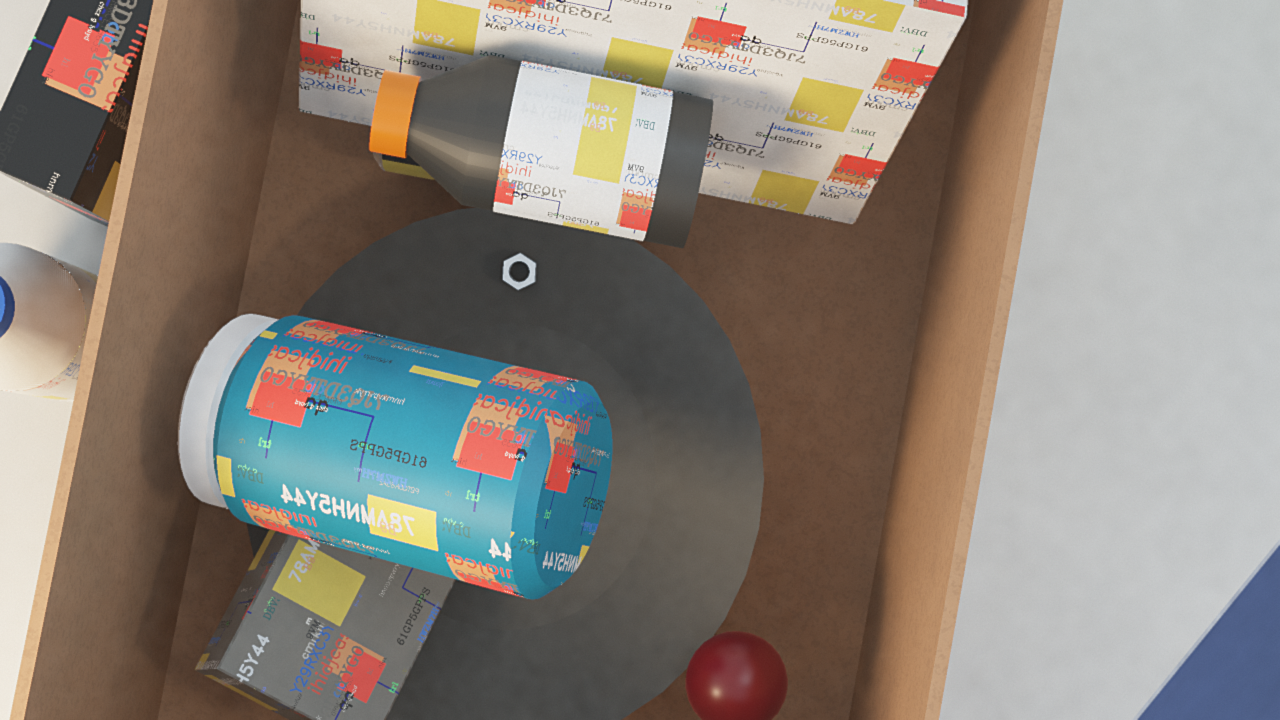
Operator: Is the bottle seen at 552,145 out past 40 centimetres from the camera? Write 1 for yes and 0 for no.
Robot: 1
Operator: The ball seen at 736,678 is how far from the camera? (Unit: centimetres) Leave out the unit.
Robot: 81.9
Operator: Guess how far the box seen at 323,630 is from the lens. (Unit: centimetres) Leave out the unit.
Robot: 82.7
